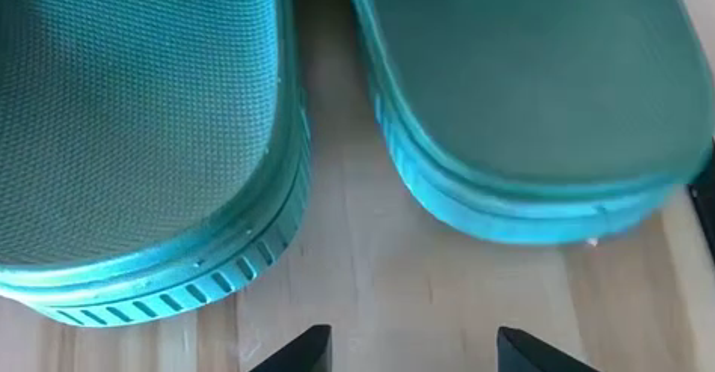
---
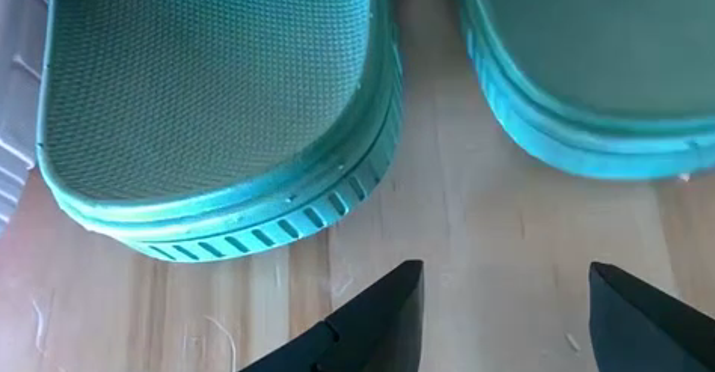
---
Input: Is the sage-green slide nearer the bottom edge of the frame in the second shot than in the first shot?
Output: no
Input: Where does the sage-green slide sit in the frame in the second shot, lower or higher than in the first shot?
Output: higher
